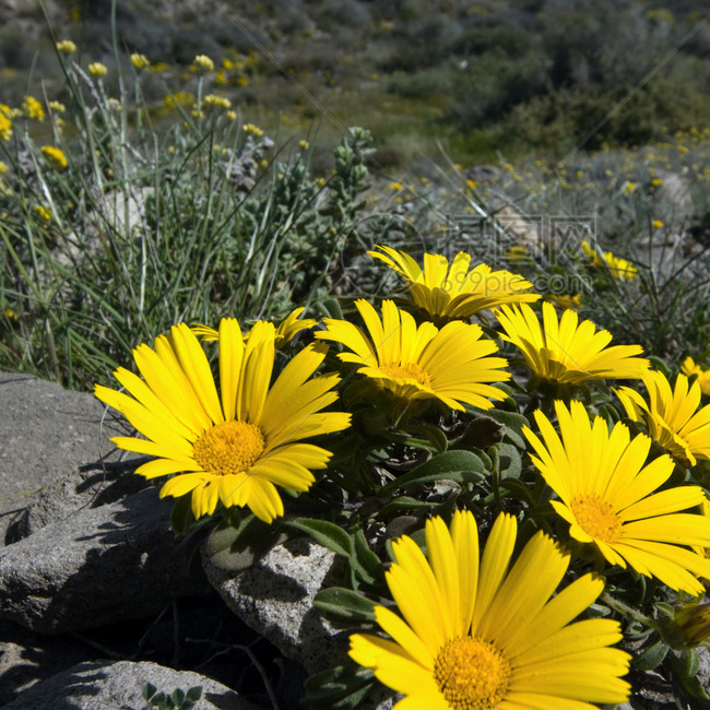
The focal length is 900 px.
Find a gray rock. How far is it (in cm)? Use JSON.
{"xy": [285, 602], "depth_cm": 22.6}
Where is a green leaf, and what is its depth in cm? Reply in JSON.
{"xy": [442, 470], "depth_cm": 22.3}
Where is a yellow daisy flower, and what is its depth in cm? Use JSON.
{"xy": [496, 659], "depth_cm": 18.5}
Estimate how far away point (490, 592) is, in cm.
19.4
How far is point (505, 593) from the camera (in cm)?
19.3
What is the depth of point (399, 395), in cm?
21.6
